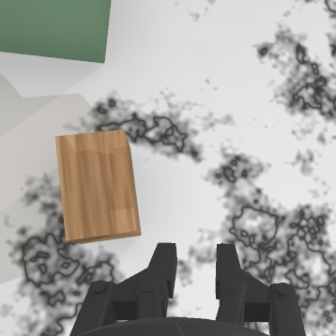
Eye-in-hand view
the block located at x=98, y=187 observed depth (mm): 192
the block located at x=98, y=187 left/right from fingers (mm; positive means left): 49
